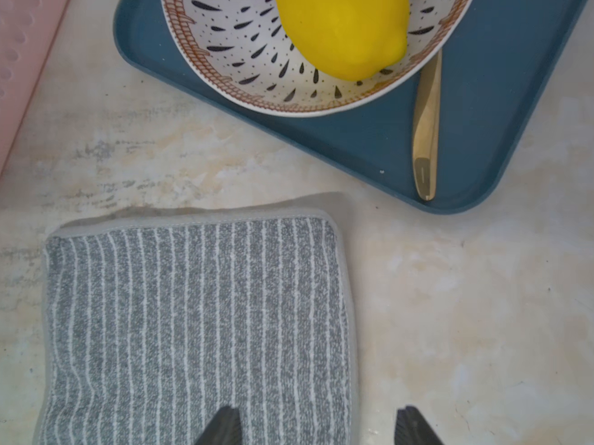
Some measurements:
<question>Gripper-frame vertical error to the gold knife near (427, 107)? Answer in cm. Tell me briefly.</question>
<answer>The gripper should go 6.8 cm up.</answer>
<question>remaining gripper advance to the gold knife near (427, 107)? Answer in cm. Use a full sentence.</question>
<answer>Along where the gripper points, the separation between its tips and the gold knife near (427, 107) is 15.2 cm.</answer>
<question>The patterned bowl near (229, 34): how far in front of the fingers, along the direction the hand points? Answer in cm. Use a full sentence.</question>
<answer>The along-axis distance from the fingertips to the patterned bowl near (229, 34) works out to 18.8 cm.</answer>
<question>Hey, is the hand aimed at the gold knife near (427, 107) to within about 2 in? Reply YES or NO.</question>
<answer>NO</answer>
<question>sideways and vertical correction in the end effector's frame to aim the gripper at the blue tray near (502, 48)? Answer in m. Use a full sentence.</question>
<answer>It's 0.114 m to the right and 0.101 m up in the gripper's frame.</answer>
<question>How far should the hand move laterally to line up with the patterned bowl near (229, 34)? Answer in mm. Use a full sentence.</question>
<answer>To be in line with the patterned bowl near (229, 34), the fingertips should slide 72 mm to the left.</answer>
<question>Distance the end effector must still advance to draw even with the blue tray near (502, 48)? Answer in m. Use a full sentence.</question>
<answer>Measured along the approach axis, the fingertips are short of the blue tray near (502, 48) by 0.170 m.</answer>
